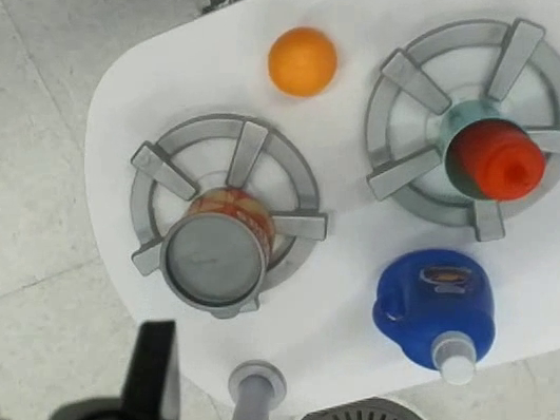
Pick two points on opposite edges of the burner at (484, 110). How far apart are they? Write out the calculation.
True size ≈ 13.0 cm
Opposite edges: (393, 196), (552, 48)
Size in pixels = √((552 - 393)² + (196 - 48)²) = 217 px
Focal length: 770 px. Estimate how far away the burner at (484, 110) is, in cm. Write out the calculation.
Depth = focal length · true size / size in pixels = 770 · 13.0 / 217 = 46.1 cm
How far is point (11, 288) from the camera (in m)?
1.100
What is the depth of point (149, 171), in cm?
51.2
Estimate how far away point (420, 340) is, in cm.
45.2
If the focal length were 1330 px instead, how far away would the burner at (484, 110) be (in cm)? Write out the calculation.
Depth = focal length · true size / size in pixels = 1330 · 13.0 / 217 = 79.7 cm
